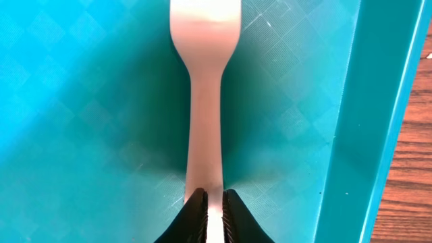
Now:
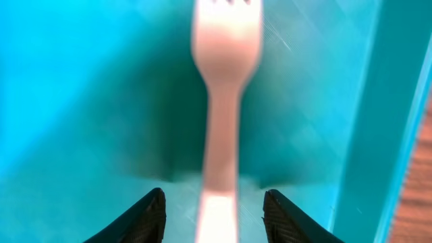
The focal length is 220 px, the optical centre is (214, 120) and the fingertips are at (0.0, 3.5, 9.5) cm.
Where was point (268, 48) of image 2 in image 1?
[252, 28]
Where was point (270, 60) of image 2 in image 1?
[254, 41]
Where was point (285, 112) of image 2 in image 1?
[270, 95]
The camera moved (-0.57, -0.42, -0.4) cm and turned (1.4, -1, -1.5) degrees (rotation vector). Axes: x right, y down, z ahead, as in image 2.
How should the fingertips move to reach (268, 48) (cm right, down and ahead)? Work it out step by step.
Match in image 1: (252, 28)
Lens distortion: small
Corrected for the turn = (252, 28) rotated by (-1.4, 1, 1.5) degrees = (258, 35)
Shift in y = 35 - 48 = -13 px
Pixels from centre = 35 - 120 = -85 px
Depth = (focal length × move down - pixels from centre × move ahead) / shift = (220 × (-0.42) - (-85) × (-0.4)) / (-13) = (-92.4 - 34) / (-13) = -126.4 / (-13) = 9.7 cm
Right of the camera = (x - centre x) × depth / focal length = (268 - 214) × 9.7 / 220 = 2.4 cm
Down from the camera = (y - centre y) × depth / focal length = (48 - 120) × 9.7 / 220 = -3.2 cm
From the fingertips = (right, down, depth) - fingertips = (2.4, -3.2, 9.7) - (0.0, 3.5, 9.5) = (2.4, -6.7, 0.2) cm
Would closing now pinch that exact spot? no
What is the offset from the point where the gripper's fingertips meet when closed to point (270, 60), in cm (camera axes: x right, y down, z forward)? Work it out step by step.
Match in image 1: (254, 41)
Lens distortion: small
Corrected for the turn = (254, 41) rotated by (-1.4, 1, 1.5) degrees = (260, 48)
Shift in y = 48 - 60 = -12 px
Pixels from centre = 48 - 120 = -72 px
Depth = (focal length × move down - pixels from centre × move ahead) / shift = (220 × (-0.42) - (-72) × (-0.4)) / (-12) = (-92.4 - 28.8) / (-12) = -121.2 / (-12) = 10.1 cm
Right of the camera = (x - centre x) × depth / focal length = (270 - 214) × 10.1 / 220 = 2.6 cm
Down from the camera = (y - centre y) × depth / focal length = (60 - 120) × 10.1 / 220 = -2.8 cm
From the fingertips = (right, down, depth) - fingertips = (2.6, -2.8, 10.1) - (0.0, 3.5, 9.5) = (2.6, -6.3, 0.6) cm
Would closing now pinch that exact spot? no
